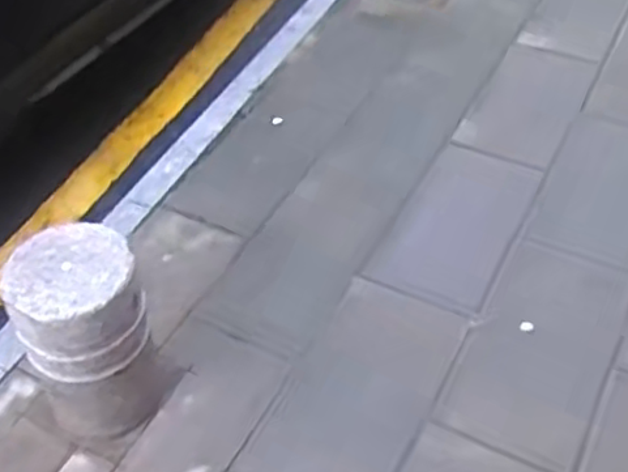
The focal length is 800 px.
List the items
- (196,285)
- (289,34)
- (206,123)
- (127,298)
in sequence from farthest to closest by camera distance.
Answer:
(289,34), (206,123), (196,285), (127,298)

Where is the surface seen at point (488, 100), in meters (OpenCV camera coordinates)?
(0.542, -0.422, 2.509)

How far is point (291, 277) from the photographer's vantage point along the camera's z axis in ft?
6.649

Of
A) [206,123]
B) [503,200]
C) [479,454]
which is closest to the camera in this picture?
[479,454]

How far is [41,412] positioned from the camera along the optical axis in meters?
1.709

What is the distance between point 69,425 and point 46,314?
38.8cm

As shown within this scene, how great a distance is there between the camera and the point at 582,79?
256.3 centimetres

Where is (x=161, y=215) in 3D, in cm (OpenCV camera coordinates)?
(-42.6, -5.8, 221.4)

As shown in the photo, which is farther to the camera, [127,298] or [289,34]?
[289,34]

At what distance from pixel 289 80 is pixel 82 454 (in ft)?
4.587

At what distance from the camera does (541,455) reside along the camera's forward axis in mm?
1631

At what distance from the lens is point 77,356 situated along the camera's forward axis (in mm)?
1469

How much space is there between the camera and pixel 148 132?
2678mm

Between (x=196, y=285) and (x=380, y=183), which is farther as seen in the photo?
(x=380, y=183)

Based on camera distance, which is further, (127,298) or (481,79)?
(481,79)

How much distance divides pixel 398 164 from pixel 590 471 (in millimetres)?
1008

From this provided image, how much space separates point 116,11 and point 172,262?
938mm

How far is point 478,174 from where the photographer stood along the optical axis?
225.3 centimetres

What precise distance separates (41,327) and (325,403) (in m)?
0.656

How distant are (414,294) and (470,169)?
49.5 centimetres

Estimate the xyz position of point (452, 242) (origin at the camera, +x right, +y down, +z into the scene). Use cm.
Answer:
(35.3, 1.6, 207.4)

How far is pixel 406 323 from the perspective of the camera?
1898 mm

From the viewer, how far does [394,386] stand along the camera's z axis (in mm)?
1782
